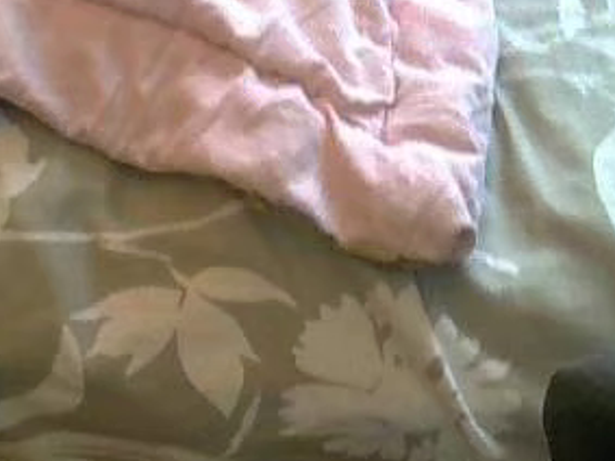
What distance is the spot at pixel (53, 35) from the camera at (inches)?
12.8 in.

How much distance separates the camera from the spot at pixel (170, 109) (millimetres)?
322 mm.

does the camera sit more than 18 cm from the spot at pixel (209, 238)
Yes.

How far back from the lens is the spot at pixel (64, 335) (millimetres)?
332 mm.

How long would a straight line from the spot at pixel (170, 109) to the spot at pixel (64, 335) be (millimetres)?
96 mm.

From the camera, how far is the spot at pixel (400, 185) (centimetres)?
31.0 cm.

